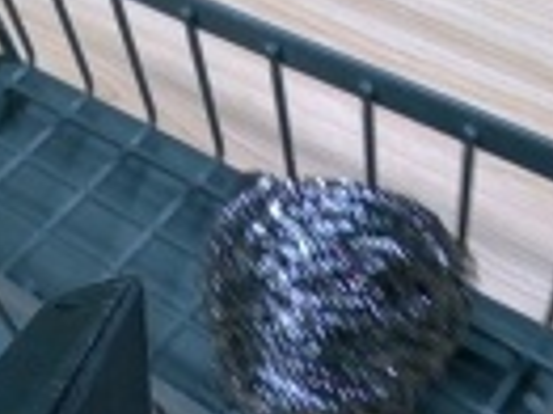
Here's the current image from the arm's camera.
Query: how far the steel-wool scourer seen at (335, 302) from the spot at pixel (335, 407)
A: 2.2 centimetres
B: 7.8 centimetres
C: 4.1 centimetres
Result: A
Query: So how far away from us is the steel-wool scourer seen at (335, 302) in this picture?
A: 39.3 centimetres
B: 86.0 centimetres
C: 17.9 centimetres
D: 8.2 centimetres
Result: C
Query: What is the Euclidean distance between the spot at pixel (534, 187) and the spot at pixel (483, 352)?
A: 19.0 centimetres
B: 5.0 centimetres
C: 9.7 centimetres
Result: C
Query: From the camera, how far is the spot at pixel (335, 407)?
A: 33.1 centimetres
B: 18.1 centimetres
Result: B
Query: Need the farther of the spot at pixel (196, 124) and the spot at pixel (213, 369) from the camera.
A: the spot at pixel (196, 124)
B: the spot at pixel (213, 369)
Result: A
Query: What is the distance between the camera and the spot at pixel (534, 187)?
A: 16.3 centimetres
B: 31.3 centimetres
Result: B
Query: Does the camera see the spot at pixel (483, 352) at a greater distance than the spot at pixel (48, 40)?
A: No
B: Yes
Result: A
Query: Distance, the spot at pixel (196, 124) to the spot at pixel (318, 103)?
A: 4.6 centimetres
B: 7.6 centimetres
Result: A
